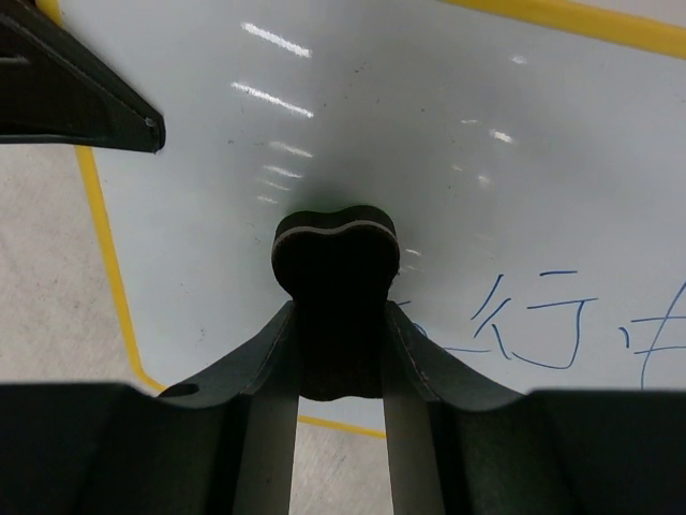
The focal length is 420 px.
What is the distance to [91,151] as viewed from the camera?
13.7cm

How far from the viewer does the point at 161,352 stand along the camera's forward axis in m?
0.200

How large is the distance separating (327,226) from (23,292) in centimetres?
22.0

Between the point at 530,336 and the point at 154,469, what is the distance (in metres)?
0.166

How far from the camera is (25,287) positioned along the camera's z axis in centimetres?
24.3

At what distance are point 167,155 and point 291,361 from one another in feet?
0.276

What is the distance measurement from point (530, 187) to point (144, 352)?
183 mm

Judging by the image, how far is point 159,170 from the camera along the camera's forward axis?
139 millimetres

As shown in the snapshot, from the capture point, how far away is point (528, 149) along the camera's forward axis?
0.121 metres

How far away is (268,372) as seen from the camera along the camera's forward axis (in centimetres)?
8.4

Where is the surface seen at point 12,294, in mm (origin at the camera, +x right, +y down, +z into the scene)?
(-195, 18, 243)

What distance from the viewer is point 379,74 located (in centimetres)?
11.3

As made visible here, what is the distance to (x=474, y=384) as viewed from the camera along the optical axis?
76 mm

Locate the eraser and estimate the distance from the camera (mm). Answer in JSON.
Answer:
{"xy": [334, 245], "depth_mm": 123}

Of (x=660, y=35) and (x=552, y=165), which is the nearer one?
(x=660, y=35)

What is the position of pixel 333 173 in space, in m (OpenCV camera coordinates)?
(-0.003, -0.029, 0.133)

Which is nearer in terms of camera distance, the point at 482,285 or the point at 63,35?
the point at 63,35

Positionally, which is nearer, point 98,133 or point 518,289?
point 98,133
